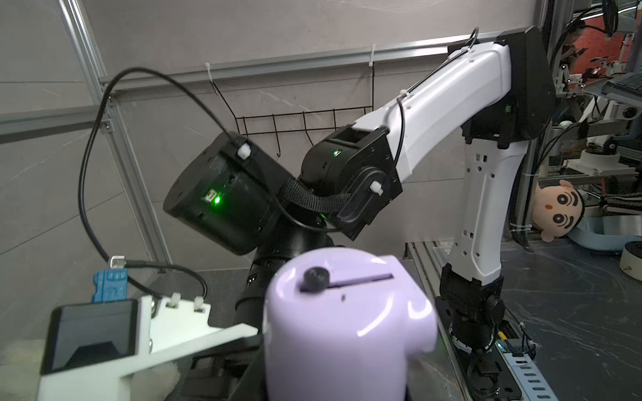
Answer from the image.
distance the point at 545,178 to the black round plug located at 314,279 (cm) = 88.9
straight-line distance the glossy lilac plastic flashlight located at 339,343 to the point at 331,337 (cm) = 0.2
the glossy lilac plastic flashlight located at 339,343 distance from viewpoint (cm) = 6.0
